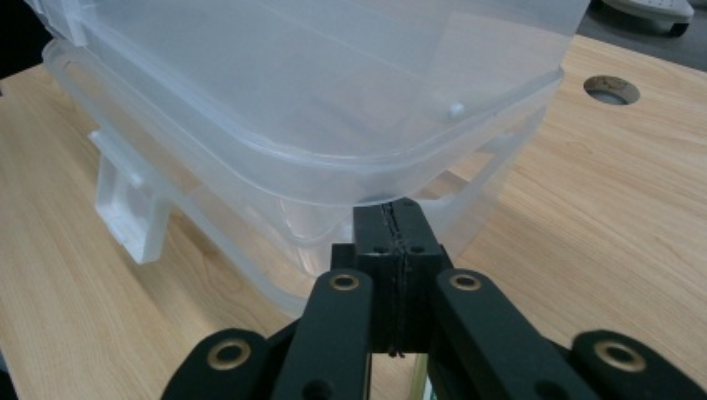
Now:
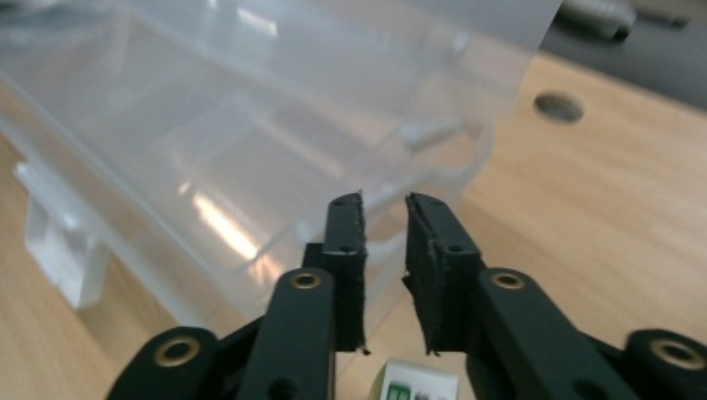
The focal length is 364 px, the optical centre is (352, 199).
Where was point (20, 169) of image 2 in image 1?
[94, 133]
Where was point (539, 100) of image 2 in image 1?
[589, 85]
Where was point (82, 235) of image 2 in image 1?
[147, 192]
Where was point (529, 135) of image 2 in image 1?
[578, 118]
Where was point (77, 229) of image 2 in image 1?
[143, 184]
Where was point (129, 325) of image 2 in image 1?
[182, 289]
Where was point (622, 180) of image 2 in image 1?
[684, 163]
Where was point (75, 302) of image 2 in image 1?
[139, 256]
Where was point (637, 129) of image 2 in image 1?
[702, 111]
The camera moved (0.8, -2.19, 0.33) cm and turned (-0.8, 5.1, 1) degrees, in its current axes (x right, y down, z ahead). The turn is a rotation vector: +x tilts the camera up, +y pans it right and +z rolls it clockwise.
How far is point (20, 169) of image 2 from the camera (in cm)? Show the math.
Match in image 1: (94, 133)
Lens distortion: small
Without the rotation = (94, 133) rotated by (0.8, -5.1, -1) degrees = (40, 128)
Shift in y = 128 − 169 = -41 px
Pixels from centre = 128 − 199 = -71 px
Depth = (focal length × move down − pixels from centre × move ahead) ÷ shift = (364 × (-2.19) − (-71) × 0.33) ÷ (-41) = (-797.16 − (-23.43)) ÷ (-41) = -773.73 ÷ (-41) = 18.9 cm
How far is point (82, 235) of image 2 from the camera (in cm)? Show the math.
Match in image 1: (147, 192)
Lens distortion: small
Without the rotation = (147, 192) rotated by (0.8, -5.1, -1) degrees = (102, 190)
Shift in y = 190 − 235 = -45 px
Pixels from centre = 190 − 199 = -9 px
Depth = (focal length × move down − pixels from centre × move ahead) ÷ shift = (364 × (-2.19) − (-9) × 0.33) ÷ (-45) = (-797.16 − (-2.97)) ÷ (-45) = -794.19 ÷ (-45) = 17.6 cm
